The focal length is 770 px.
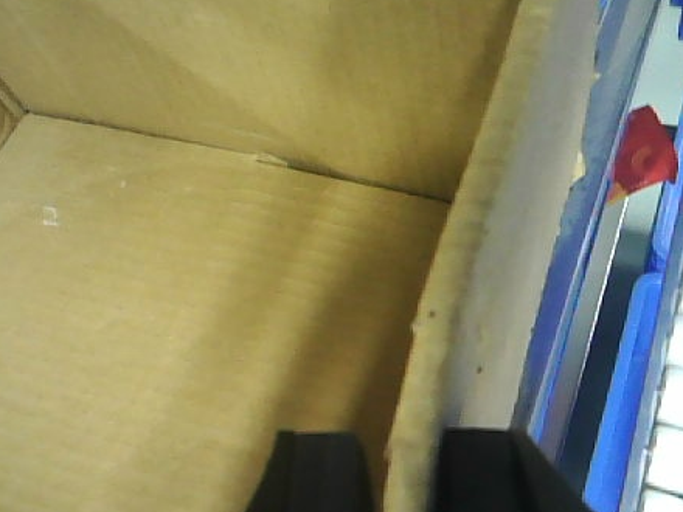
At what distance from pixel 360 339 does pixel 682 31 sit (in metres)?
0.399

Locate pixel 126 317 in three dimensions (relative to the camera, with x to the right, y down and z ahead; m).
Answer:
(-0.089, 0.026, 0.328)

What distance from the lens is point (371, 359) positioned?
304 mm

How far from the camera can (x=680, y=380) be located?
0.404 m

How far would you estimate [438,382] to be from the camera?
0.321 feet

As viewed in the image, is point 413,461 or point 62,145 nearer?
point 413,461

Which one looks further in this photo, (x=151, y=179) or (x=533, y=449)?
(x=151, y=179)

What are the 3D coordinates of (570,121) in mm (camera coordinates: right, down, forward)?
(57, -33, 189)

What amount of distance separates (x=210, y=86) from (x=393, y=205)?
9.0 cm

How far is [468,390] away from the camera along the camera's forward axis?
0.372 feet

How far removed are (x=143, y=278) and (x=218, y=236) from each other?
3.6 centimetres

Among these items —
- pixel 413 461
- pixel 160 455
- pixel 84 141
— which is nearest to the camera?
pixel 413 461

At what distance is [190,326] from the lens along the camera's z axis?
0.320 meters

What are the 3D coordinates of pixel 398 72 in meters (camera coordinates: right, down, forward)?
(0.020, -0.064, 0.268)

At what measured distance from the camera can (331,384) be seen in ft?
0.972

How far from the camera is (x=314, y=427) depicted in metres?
0.302

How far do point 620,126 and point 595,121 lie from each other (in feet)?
0.093

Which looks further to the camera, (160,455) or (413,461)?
(160,455)

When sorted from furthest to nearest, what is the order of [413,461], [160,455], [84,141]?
[84,141]
[160,455]
[413,461]

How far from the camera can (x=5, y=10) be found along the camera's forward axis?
33.4 cm

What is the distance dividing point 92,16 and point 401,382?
7.53 inches

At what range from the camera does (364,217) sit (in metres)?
0.331

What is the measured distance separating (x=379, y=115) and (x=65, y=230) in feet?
0.513
